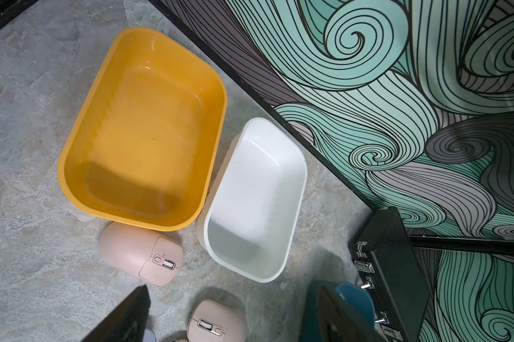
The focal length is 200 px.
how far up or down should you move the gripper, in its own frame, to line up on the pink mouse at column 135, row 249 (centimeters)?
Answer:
down by 9.9
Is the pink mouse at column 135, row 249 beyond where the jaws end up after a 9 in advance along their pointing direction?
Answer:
No
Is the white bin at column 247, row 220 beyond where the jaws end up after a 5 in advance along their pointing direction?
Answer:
Yes
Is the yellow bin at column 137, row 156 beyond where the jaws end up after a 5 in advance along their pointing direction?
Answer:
Yes
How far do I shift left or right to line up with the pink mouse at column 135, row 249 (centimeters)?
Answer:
left by 12.3
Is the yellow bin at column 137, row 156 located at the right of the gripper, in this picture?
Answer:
No
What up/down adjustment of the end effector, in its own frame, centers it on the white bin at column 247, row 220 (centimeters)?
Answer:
down by 14.9
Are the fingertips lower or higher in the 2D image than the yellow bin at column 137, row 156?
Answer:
Lower
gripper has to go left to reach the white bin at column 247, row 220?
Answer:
No
